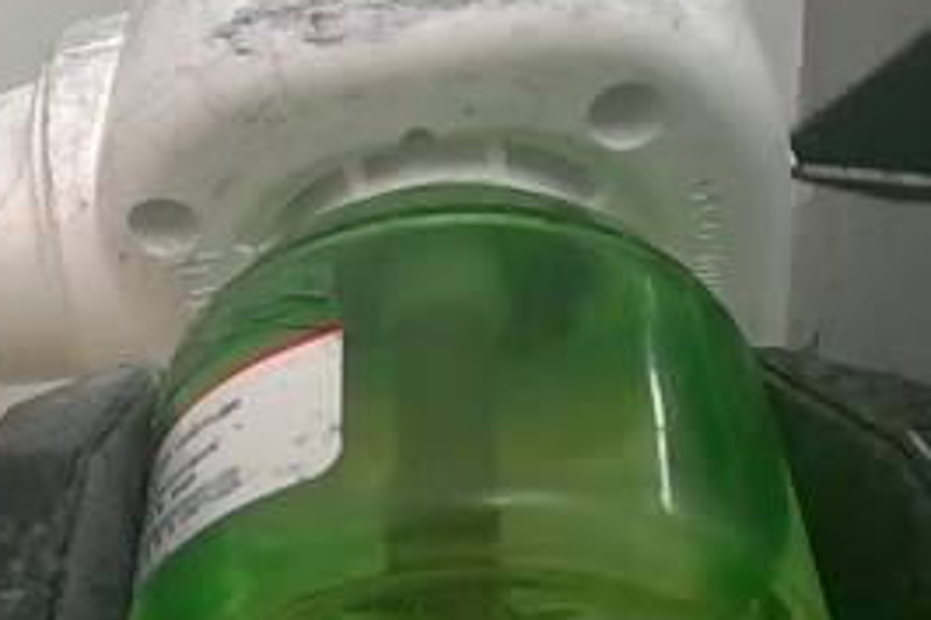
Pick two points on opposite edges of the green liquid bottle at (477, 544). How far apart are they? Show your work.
Real size ≈ 3.5 cm
Edges: (145, 544), (803, 544)
Size in pixels = 803 - 145 = 658 px
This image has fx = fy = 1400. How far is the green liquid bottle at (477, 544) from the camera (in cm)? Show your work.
Depth = focal length · real size / size in pixels = 1400 · 3.5 / 658 = 7.4 cm
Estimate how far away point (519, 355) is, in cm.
7.6
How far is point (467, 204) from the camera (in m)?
0.087
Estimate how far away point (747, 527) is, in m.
0.072
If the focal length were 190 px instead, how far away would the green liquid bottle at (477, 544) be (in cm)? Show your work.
Depth = focal length · real size / size in pixels = 190 · 3.5 / 658 = 1.0 cm
